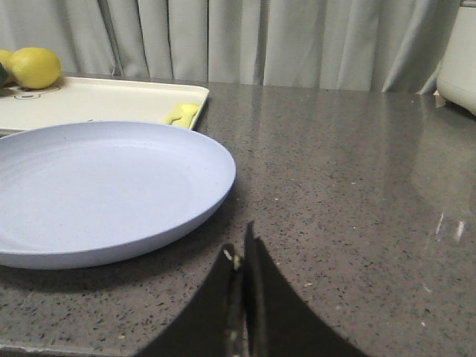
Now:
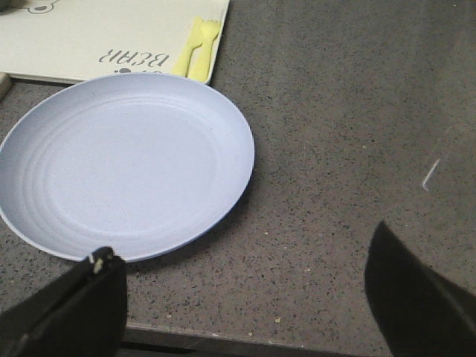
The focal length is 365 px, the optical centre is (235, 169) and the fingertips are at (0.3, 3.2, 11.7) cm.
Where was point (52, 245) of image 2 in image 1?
out of view
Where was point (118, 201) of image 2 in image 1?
[73, 222]
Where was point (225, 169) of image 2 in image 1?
[203, 194]
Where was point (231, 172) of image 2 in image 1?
[210, 193]
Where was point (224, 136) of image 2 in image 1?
[203, 169]
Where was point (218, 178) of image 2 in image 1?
[195, 202]
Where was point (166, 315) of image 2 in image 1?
[117, 336]
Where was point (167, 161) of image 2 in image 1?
[138, 191]
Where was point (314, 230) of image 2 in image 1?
[310, 247]
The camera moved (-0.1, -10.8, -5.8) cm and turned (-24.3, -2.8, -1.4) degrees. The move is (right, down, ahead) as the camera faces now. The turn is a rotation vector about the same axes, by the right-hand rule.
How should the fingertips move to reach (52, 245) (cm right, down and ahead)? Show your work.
Same point in image 1: out of view, so can't triangulate
Depth ≈ 27.9 cm
Right of the camera ≈ -13.8 cm
Down from the camera ≈ 5.7 cm
Offset = (right, down, depth) − fingertips = (-13.8, 5.7, 27.9) − (0.3, 3.2, 11.7) = (-14.1, 2.5, 16.2) cm
Would the fingertips close on that exact spot? no
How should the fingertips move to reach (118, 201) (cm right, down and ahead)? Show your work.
Same point in image 1: (73, 222)
Lens distortion: small
With the camera's turn undone = (73, 222) rotated by (24.3, 2.8, 1.4) degrees = (90, 61)
Shift in y = 61 − 201 = -140 px
Pixels from centre = 61 − 169 = -108 px
Depth = (focal length × move down − pixels from centre × move ahead) ÷ shift = (365 × (-10.8) − (-108) × (-5.8)) ÷ (-140) = (-3942 − 626.4) ÷ (-140) = -4568.4 ÷ (-140) = 32.6 cm
Right of the camera = (x − centre x) × depth ÷ focal length = (118 − 235) × 32.6 ÷ 365 = -10.4 cm
Down from the camera = (y − centre y) × depth ÷ focal length = (201 − 169) × 32.6 ÷ 365 = 2.9 cm
Offset = (right, down, depth) − fingertips = (-10.4, 2.9, 32.6) − (0.3, 3.2, 11.7) = (-10.7, -0.3, 20.9) cm
Would the fingertips close on that exact spot? no
